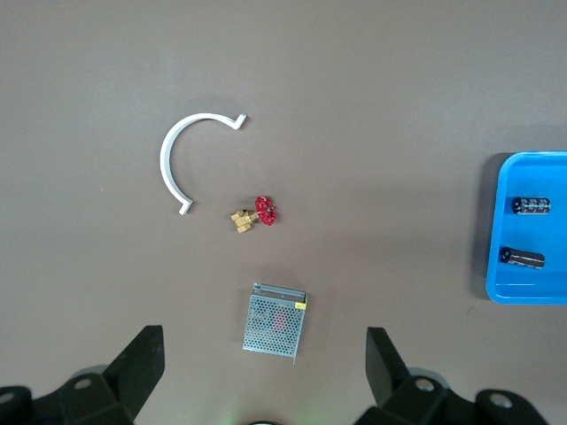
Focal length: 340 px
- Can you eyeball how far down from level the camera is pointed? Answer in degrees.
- 79°
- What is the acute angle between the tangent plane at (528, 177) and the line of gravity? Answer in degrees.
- 89°
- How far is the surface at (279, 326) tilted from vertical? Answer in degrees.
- 88°
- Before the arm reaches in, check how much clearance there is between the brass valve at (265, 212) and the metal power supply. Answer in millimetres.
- 103 mm
